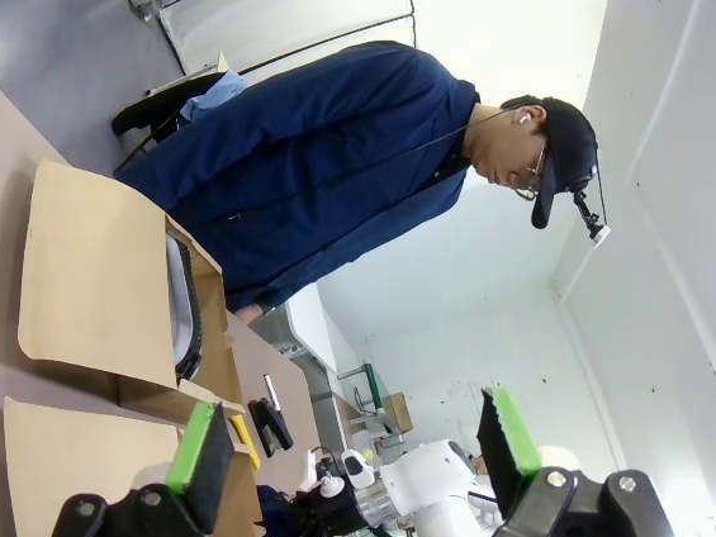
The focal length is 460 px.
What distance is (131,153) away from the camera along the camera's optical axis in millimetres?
2008

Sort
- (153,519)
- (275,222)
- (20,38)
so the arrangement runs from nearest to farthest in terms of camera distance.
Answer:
1. (153,519)
2. (275,222)
3. (20,38)

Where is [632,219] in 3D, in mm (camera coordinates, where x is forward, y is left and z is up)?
(2494, -1707, 310)

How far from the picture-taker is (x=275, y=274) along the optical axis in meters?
0.899

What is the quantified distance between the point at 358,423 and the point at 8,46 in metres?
2.336

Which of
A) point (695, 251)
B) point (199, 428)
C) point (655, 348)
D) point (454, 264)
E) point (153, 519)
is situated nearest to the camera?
point (153, 519)

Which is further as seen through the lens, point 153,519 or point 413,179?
point 413,179

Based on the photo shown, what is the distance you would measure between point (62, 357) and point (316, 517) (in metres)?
0.467

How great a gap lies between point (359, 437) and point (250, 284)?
1.535 metres

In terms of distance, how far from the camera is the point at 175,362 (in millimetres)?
496

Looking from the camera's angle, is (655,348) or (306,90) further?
(655,348)

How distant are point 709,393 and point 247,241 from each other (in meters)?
2.385

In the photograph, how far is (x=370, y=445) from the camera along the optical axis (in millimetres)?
2240

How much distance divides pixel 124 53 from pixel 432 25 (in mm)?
1870

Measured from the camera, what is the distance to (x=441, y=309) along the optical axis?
13.075 ft

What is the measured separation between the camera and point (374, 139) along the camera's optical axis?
75.2 centimetres

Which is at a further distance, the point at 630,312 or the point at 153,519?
the point at 630,312

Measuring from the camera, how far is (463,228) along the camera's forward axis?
337.8 cm

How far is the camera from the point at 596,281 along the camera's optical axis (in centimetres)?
313.3

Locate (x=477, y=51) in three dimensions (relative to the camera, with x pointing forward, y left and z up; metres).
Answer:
(2.753, -0.794, 1.443)

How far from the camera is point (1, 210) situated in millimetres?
358

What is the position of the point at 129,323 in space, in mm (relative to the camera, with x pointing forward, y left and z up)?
(424, 231, -55)

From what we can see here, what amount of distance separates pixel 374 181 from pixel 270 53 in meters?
2.562
